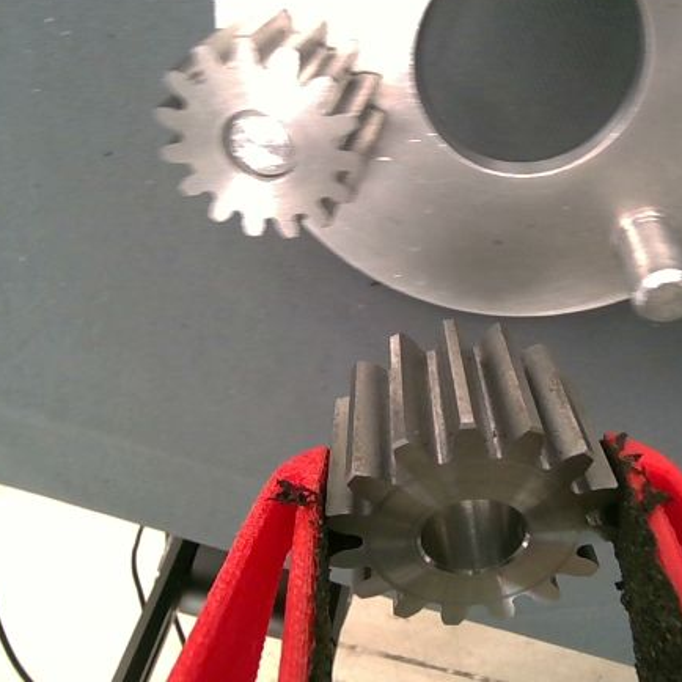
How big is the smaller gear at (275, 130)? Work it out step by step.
Actual size ≈ 3.9 cm
Edge pixels: (191, 50), (349, 199)
Apparent size = √((349 - 191)² + (199 - 50)²) = 217 px
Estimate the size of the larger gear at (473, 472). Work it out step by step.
Actual size ≈ 4.6 cm
Edge pixels: (459, 621), (487, 331)
Apparent size = √((487 - 459)² + (621 - 331)²) = 291 px
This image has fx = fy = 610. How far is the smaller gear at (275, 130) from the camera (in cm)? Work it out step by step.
Distance = focal length · actual size / apparent size = 610 · 3.9 / 217 = 11.0 cm
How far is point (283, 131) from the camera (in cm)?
11.6
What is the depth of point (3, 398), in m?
0.228
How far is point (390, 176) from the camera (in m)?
0.148
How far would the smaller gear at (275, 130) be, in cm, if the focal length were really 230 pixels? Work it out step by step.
Distance = focal length · actual size / apparent size = 230 · 3.9 / 217 = 4.1 cm
